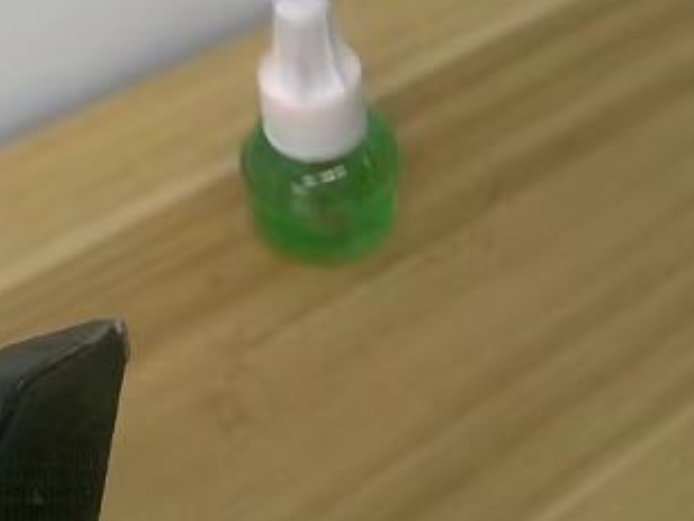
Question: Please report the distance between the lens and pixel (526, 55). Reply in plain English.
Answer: Measured from the camera, pixel (526, 55) is 11.4 inches away.

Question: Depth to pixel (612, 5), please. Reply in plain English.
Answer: In camera coordinates, pixel (612, 5) has a depth of 11.8 inches.

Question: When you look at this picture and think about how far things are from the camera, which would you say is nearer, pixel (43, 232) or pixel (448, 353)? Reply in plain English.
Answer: For pixel (43, 232) versus pixel (448, 353), closer to the camera is pixel (448, 353).

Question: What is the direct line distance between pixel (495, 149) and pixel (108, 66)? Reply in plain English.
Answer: Between pixel (495, 149) and pixel (108, 66), the distance is 5.1 inches.

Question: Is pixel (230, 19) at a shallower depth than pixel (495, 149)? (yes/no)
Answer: no

